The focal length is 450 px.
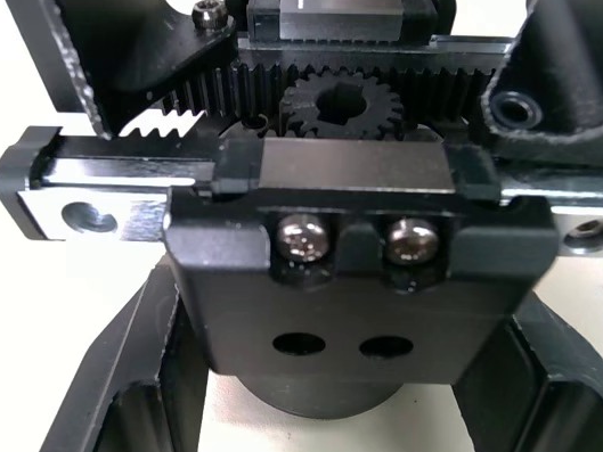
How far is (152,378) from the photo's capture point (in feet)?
0.183

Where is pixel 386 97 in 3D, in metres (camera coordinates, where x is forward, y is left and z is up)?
(0.062, -0.012, 0.018)

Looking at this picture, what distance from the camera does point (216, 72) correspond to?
0.067 m

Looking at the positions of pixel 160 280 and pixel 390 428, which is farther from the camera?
pixel 390 428

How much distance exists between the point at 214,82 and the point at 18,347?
0.077 m

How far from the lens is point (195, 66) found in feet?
0.201

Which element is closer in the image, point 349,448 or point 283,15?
point 283,15

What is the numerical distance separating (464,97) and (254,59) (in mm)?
33

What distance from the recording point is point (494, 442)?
6.7 centimetres

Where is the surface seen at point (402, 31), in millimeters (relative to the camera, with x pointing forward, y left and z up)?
(68, -15, 30)

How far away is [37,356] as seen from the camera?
3.81 inches

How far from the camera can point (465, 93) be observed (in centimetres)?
6.9

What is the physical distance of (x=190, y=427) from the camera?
0.221 feet

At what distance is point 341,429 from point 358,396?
0.038 ft

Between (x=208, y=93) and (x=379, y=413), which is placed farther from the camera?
(x=379, y=413)

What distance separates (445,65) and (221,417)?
0.079 m

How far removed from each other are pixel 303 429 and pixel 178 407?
0.128 ft

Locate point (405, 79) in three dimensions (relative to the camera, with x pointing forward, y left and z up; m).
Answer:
(0.069, -0.016, 0.022)

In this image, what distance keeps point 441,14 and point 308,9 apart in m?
0.023

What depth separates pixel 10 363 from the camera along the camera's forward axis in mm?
96

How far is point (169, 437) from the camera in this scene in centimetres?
6.0
